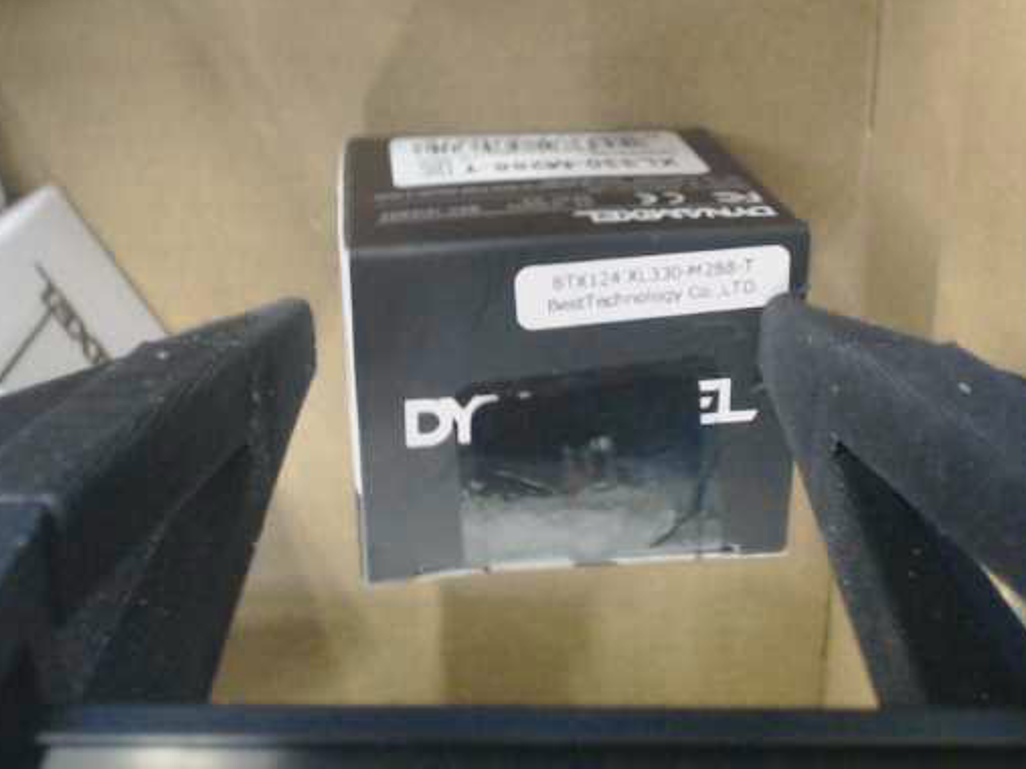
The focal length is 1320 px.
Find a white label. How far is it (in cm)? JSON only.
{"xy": [709, 282], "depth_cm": 15.9}
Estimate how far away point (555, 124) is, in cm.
20.6
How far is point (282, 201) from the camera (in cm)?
21.0
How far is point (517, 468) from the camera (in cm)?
16.7
